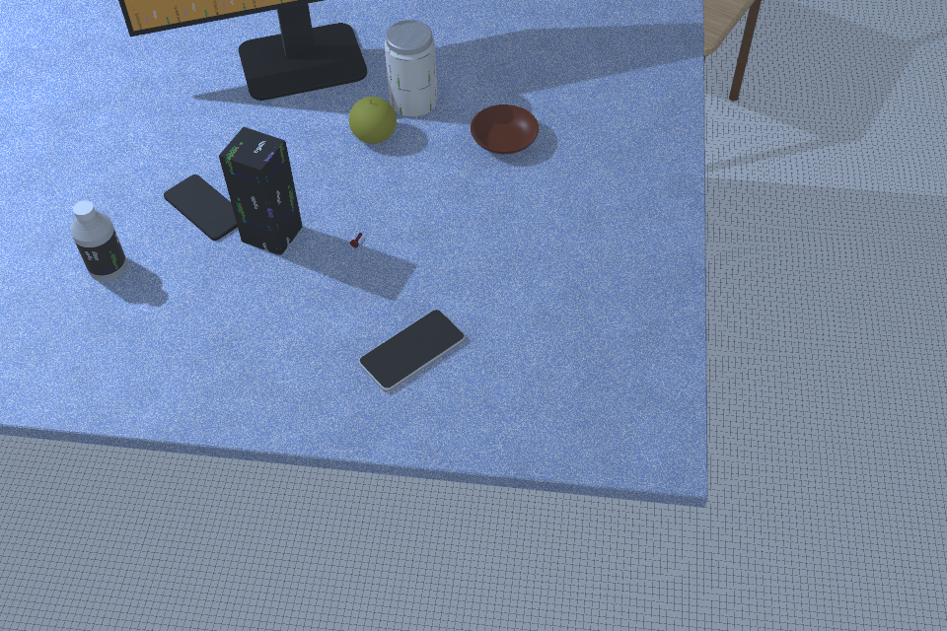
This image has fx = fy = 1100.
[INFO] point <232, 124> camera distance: 195cm
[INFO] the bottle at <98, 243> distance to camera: 167cm
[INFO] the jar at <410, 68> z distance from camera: 187cm
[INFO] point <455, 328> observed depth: 166cm
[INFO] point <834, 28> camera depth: 349cm
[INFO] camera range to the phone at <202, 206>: 182cm
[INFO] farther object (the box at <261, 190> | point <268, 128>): point <268, 128>
